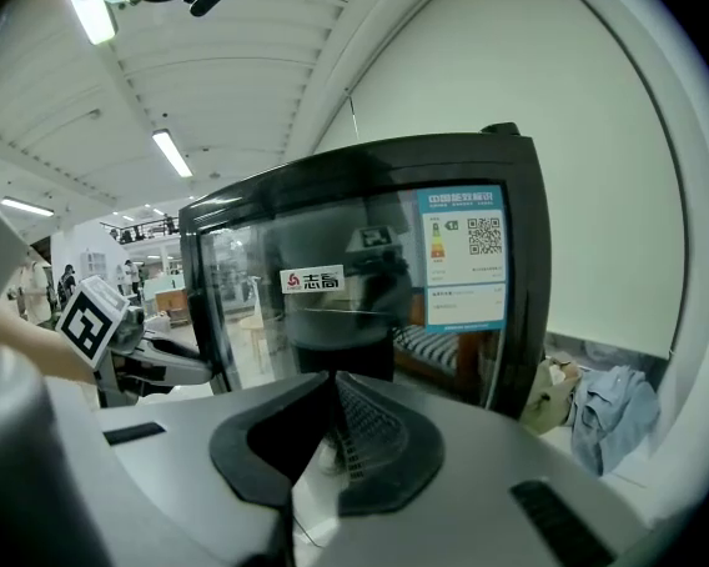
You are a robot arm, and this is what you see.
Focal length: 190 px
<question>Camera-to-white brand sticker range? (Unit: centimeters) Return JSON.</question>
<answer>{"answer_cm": 17.4}</answer>
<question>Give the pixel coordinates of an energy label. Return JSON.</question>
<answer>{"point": [462, 251]}</answer>
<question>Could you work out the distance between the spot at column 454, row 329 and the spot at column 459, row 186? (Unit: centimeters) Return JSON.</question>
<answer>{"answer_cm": 11.7}</answer>
